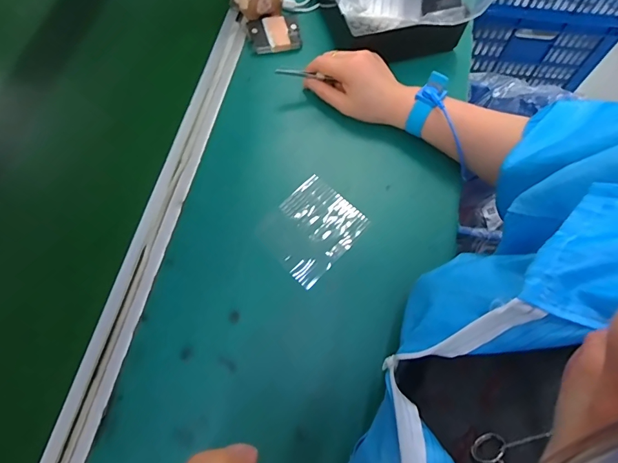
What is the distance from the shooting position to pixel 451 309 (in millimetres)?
279

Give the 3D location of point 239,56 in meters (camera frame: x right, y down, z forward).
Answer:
(-0.090, -0.227, 0.540)

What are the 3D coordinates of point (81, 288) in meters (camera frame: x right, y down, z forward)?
(-0.567, 0.142, 1.048)

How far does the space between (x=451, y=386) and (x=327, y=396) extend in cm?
15.3

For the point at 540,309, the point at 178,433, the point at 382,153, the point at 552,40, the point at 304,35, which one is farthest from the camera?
the point at 552,40

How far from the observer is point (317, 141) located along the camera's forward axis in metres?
0.507

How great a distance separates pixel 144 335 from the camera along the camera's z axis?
40.8 cm

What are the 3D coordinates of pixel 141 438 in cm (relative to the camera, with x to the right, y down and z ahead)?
(-14.5, 18.0, 36.4)

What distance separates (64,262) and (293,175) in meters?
0.840

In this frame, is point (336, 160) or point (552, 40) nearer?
point (336, 160)

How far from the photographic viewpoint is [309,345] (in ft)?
1.357

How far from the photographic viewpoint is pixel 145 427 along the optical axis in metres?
0.369

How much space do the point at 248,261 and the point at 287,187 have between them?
4.02 inches

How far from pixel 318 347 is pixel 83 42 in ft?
1.851

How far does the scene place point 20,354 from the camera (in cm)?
79.6

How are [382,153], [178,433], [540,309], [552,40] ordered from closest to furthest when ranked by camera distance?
1. [540,309]
2. [178,433]
3. [382,153]
4. [552,40]

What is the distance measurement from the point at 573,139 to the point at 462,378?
0.201 meters

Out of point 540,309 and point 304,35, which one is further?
point 304,35

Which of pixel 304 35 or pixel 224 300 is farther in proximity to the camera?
pixel 304 35

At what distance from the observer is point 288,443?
376 mm

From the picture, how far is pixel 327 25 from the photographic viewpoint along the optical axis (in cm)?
55.6

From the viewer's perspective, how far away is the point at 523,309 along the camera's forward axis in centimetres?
20.6

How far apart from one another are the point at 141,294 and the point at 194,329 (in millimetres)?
66
